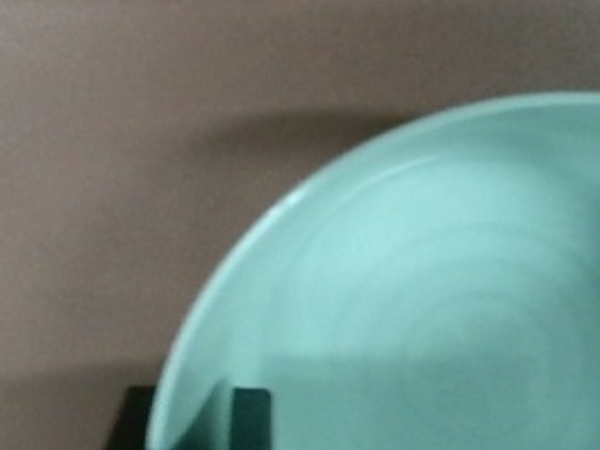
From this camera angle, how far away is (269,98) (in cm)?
16.3

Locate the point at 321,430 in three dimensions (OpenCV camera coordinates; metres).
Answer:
(0.004, 0.038, 0.169)

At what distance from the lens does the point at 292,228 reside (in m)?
0.16

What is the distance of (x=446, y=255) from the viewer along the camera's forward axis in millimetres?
161

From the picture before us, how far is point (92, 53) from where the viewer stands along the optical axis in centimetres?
15.8

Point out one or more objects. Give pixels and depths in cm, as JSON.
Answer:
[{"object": "pale mint-green round bowl", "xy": [585, 360], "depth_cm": 16.9}]

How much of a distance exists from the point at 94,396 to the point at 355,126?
74 mm

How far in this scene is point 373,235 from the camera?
0.16 metres

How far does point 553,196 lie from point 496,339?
0.03m

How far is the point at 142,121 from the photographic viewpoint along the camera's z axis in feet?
0.53

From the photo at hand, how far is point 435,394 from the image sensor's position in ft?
0.56

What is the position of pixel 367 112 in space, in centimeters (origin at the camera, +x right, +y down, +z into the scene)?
(1.2, -2.1, 16.6)

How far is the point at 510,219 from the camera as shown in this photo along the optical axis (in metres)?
0.16

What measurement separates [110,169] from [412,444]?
7.7 centimetres
